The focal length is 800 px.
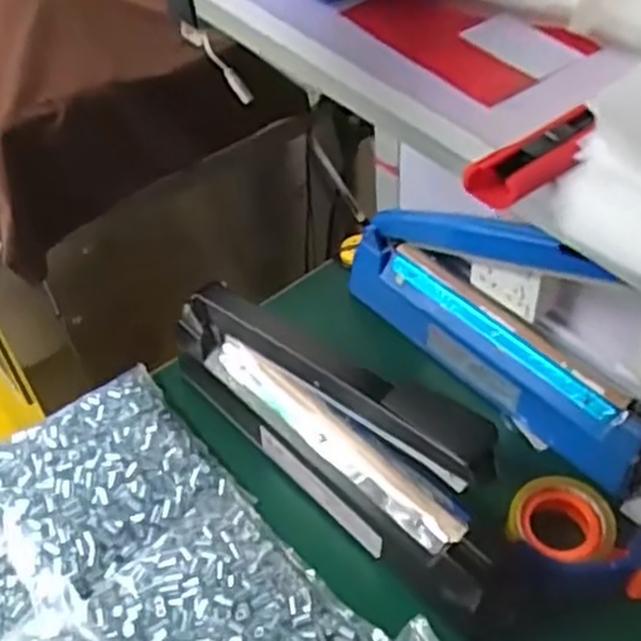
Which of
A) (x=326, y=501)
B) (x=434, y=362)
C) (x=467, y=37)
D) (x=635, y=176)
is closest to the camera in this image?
(x=635, y=176)

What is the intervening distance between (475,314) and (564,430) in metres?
0.150

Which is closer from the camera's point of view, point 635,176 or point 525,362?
point 635,176

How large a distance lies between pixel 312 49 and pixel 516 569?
426 mm

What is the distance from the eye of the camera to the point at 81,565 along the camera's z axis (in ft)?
2.356

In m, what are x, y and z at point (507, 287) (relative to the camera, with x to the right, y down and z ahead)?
(0.188, -0.033, 0.797)

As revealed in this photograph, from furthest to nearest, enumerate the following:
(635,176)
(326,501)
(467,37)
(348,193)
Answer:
(348,193), (326,501), (467,37), (635,176)

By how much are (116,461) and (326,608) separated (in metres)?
0.251

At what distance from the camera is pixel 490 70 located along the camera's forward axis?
488 millimetres

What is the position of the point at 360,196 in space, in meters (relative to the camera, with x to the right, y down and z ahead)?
(0.053, -0.164, 1.066)

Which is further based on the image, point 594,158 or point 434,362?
point 434,362

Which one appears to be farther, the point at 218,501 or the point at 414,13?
the point at 218,501

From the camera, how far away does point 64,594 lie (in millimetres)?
692

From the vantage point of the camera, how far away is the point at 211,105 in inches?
37.10

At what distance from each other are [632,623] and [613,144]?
52.2cm

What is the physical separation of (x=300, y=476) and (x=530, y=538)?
0.731ft

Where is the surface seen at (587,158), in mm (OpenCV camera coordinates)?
(128, -78, 380)

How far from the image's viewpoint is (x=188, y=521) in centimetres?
76.1

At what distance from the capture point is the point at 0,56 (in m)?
0.963

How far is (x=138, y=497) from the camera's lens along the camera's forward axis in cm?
76.8

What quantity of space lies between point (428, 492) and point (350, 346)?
35.5cm

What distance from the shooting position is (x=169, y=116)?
3.093 ft

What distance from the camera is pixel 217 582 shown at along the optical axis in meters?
0.698
